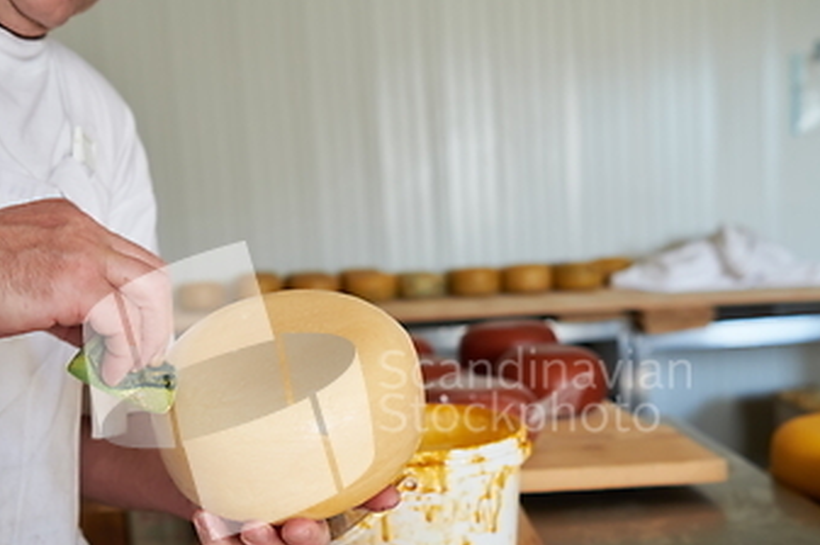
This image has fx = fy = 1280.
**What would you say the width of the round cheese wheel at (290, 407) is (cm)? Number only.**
19.9

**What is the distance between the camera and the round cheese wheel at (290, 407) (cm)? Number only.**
91.6

